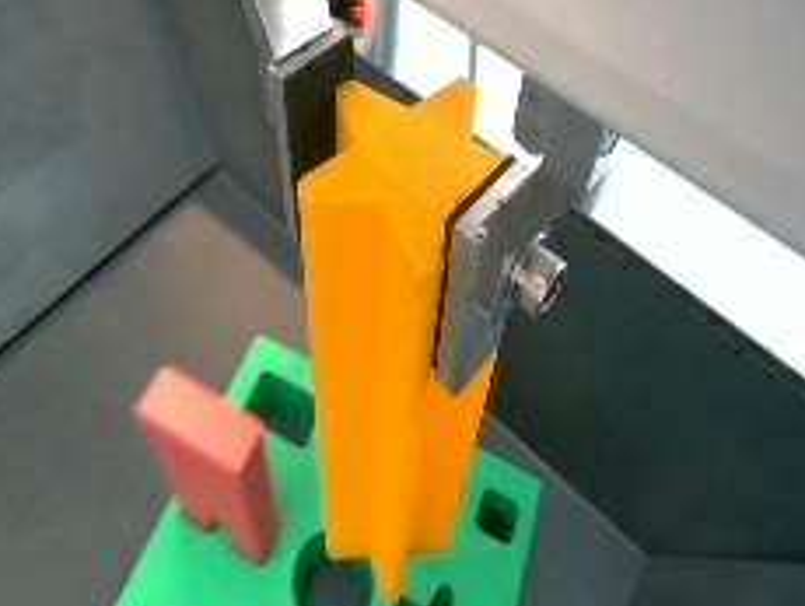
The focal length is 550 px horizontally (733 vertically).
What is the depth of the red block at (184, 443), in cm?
29.5
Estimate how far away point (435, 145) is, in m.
0.133
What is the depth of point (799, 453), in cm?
32.3
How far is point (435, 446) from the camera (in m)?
0.178
